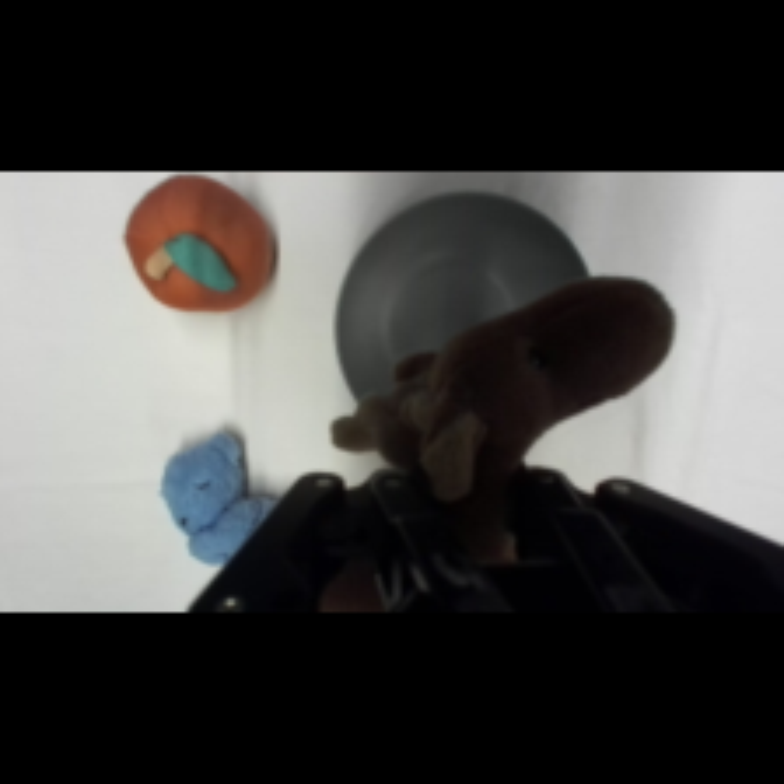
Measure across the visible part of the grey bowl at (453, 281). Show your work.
True size ~ 17.1 cm
Edges: (338, 334), (541, 216)
Size in the image = sqrt((541 - 338)**2 + (334 - 216)**2) = 235 px
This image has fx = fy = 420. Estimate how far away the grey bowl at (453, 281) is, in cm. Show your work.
Depth = focal length * true size / size in the image = 420 * 17.1 / 235 = 30.6 cm
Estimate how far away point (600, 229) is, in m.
0.325
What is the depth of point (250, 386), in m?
0.368
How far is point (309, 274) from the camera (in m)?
0.343
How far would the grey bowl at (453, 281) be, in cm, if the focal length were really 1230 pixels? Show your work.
Depth = focal length * true size / size in the image = 1230 * 17.1 / 235 = 89.5 cm
